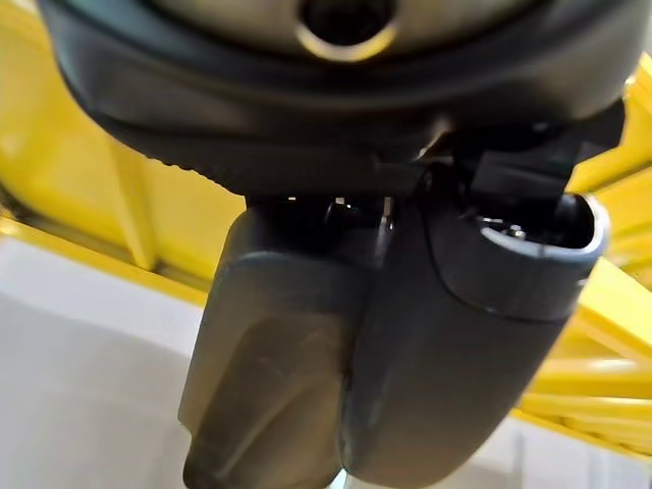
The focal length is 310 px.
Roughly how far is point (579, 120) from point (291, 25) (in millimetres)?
50

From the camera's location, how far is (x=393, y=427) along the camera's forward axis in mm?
79

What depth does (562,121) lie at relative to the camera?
52 millimetres

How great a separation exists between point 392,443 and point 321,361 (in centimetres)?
2.8

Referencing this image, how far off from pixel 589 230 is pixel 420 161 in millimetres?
35

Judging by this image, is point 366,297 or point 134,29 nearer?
point 134,29

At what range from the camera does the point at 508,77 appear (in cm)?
4.6

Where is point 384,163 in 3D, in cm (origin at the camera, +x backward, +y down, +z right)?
(-6.1, -1.8, 0.9)

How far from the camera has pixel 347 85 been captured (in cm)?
4.8

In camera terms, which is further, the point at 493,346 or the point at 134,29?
the point at 493,346

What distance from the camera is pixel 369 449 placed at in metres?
0.084

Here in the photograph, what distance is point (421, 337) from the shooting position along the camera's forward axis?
67 mm

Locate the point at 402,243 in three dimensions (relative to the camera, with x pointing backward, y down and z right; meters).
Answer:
(-0.067, -0.003, 0.014)

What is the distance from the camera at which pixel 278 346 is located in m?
0.082

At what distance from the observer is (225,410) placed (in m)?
0.095

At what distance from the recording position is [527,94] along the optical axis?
0.158 feet

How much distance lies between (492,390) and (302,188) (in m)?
0.062

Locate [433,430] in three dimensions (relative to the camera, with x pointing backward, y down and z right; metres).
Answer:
(-0.078, 0.044, 0.023)

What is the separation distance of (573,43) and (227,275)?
7.8 cm

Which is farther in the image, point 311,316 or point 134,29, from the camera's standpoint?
point 311,316
